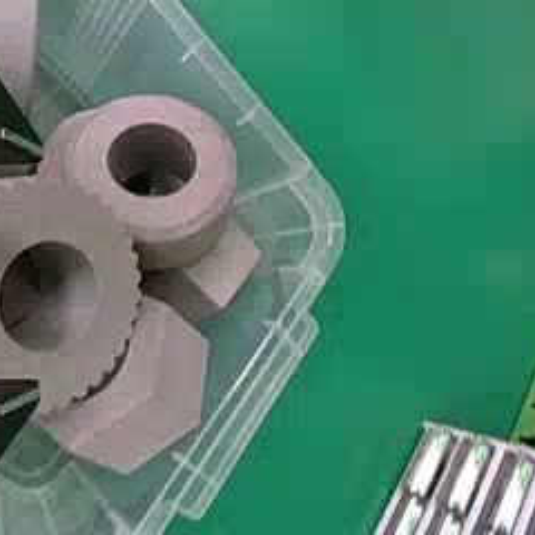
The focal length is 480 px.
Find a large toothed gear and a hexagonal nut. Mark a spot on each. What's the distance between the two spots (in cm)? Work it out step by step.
Large toothed gear: at (1, 232), depth: about 19.2 cm
Hexagonal nut: at (119, 426), depth: about 23.8 cm
Difference in the image plane: about 9.9 cm
Depth difference = 23.8 - 19.2 = 4.6 cm
Distance = sqrt(difference in the image plane^2 + depth difference^2) = sqrt(9.9^2 + 4.6^2) = 10.9 cm
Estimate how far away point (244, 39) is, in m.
0.468
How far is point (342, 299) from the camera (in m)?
0.498
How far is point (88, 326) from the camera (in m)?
0.230
